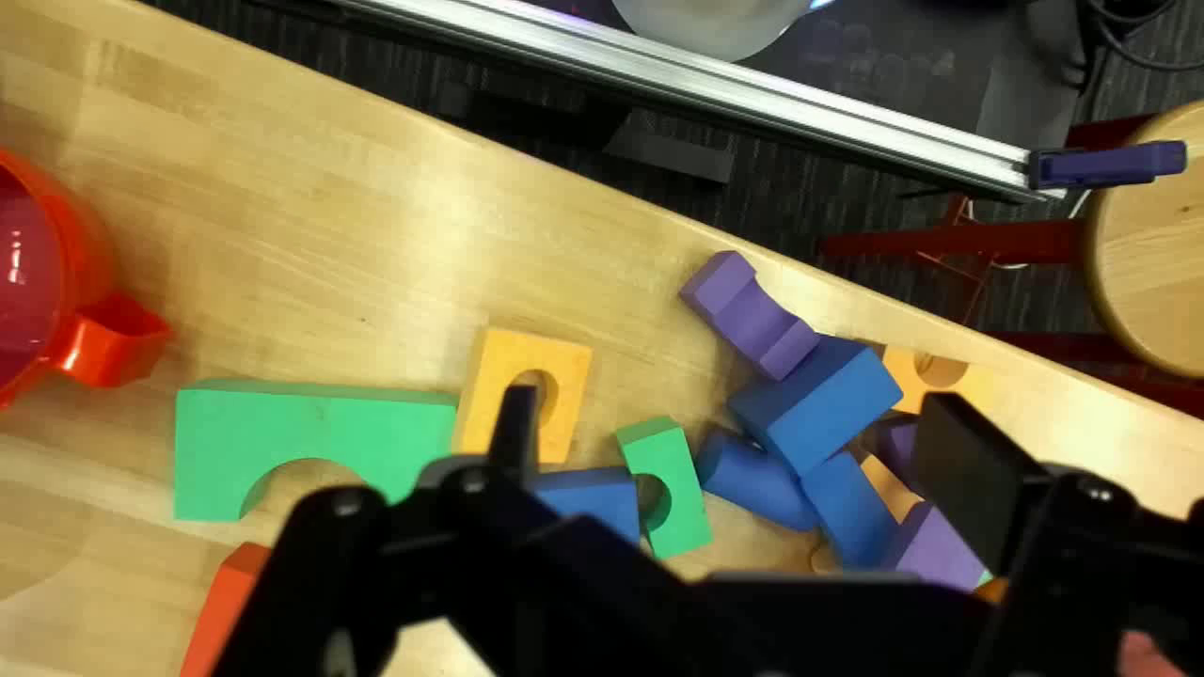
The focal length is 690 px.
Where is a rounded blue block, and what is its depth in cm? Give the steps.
Location: (752, 480)
Opposite edges: (699, 451), (810, 504)
Apparent span = sqrt((810 - 699)**2 + (504 - 451)**2) = 123 px
Real span ~ 7.4 cm
Distance = focal length * real span / apparent span = 690 * 7.4 / 123 = 41.5 cm
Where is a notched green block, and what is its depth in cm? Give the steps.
Location: (683, 490)
Opposite edges: (647, 422), (684, 553)
Apparent span = sqrt((684 - 647)**2 + (553 - 422)**2) = 136 px
Real span ~ 8.3 cm
Distance = focal length * real span / apparent span = 690 * 8.3 / 136 = 42.1 cm
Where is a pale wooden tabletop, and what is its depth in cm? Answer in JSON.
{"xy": [329, 226], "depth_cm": 42.2}
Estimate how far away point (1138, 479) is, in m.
0.488
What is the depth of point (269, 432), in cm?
39.5
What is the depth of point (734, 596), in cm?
8.8
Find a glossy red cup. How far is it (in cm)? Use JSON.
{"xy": [80, 263], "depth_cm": 34.6}
